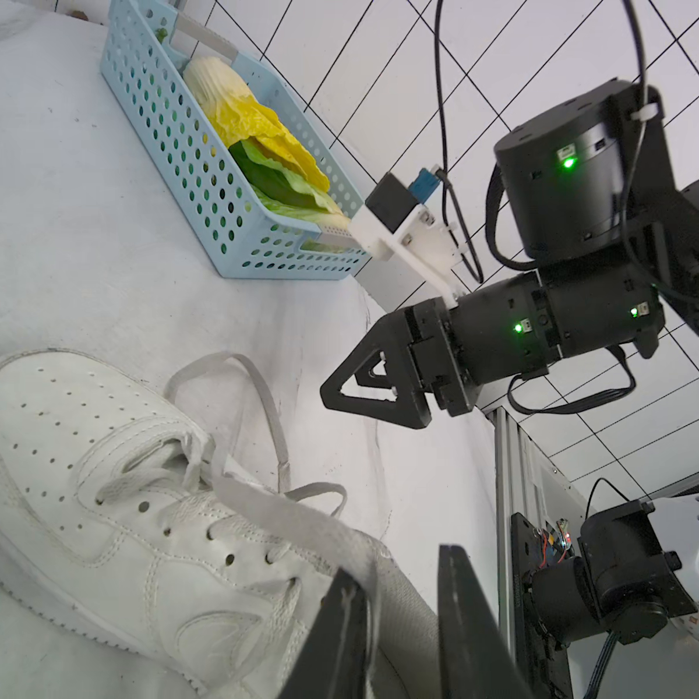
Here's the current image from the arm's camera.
Prompt: In which horizontal direction must the shoe at pixel [95, 503] be translated to be centred in the frame?
Response: right

Prompt: In which horizontal direction in the image must the pale blue perforated plastic basket at pixel [258, 243] be moved to line up with the gripper?
Response: right

Prompt: Which vertical direction in the image is the pale blue perforated plastic basket at pixel [258, 243] from the shoe at pixel [95, 503]? Answer up or down.
Response: up

Prompt: The shoe at pixel [95, 503] is fixed in place. Closer to the camera or farther from it: which way does the pale blue perforated plastic basket at pixel [258, 243] have to go to reach it?
Response: closer

